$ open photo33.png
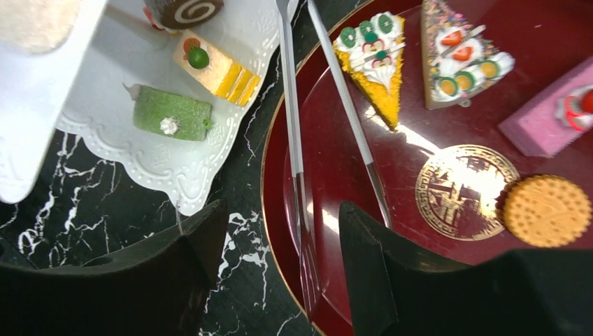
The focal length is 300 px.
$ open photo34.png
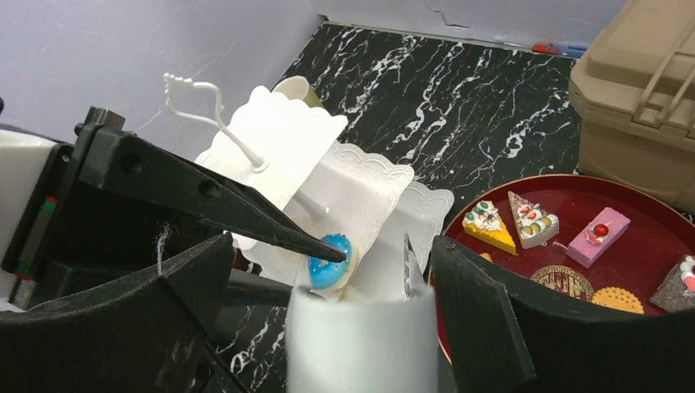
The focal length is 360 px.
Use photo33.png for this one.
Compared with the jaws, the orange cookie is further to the right in the image.
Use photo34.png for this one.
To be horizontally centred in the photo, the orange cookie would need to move left.
